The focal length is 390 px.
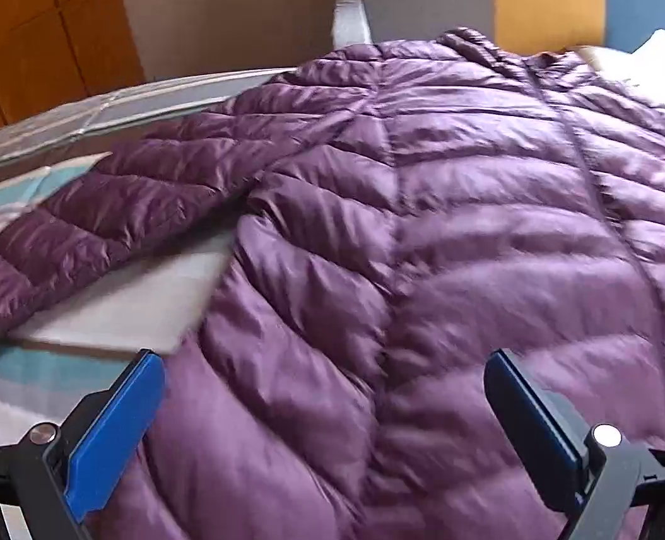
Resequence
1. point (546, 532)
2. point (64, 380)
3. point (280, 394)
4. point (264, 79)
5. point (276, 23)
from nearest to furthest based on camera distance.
point (546, 532)
point (280, 394)
point (64, 380)
point (264, 79)
point (276, 23)

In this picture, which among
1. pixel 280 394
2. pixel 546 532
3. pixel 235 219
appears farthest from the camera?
pixel 235 219

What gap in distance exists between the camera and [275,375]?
143mm

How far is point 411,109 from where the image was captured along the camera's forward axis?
10.80 inches

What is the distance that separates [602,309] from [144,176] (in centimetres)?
29.8

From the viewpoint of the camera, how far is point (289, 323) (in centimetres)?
16.2

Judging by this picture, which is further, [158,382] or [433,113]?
[433,113]

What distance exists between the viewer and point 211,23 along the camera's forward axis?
118.6 centimetres

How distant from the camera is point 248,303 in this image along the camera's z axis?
162 millimetres

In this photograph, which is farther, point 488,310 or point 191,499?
point 488,310

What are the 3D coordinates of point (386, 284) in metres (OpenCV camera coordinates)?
(0.024, 0.006, 0.172)

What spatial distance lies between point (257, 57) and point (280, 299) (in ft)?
4.600

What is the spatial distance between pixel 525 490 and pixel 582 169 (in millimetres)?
227

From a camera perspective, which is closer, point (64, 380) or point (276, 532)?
point (276, 532)

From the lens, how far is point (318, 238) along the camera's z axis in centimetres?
19.0

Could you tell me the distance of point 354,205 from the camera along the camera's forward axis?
8.01 inches

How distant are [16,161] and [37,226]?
0.823ft

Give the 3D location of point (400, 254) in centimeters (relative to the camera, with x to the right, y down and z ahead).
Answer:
(3.2, -0.7, 18.2)

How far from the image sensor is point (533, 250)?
174 mm

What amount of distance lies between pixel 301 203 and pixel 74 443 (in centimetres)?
16.3

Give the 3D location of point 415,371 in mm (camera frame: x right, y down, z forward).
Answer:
(32, 39, 142)

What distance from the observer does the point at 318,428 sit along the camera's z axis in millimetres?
131

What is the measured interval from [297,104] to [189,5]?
4.243 feet
